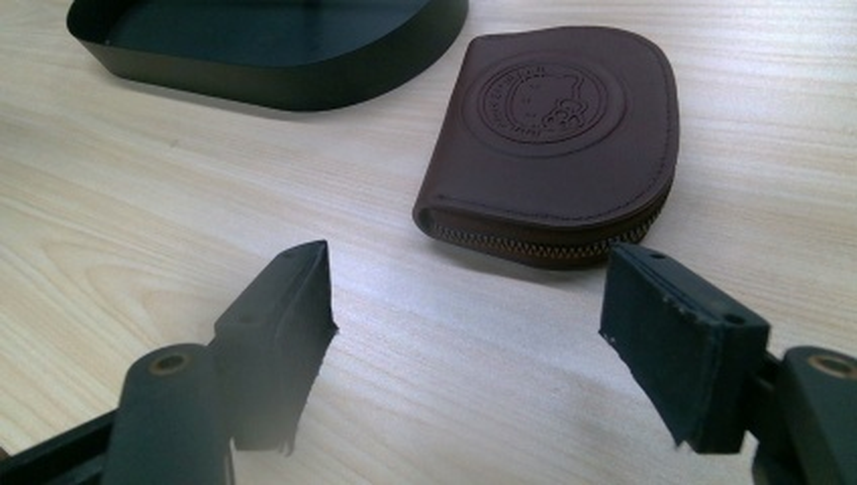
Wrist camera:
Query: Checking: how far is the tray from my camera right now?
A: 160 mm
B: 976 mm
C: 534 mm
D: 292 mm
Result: D
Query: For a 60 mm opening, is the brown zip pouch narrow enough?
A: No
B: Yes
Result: A
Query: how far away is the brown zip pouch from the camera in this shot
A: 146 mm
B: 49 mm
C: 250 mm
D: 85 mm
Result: A
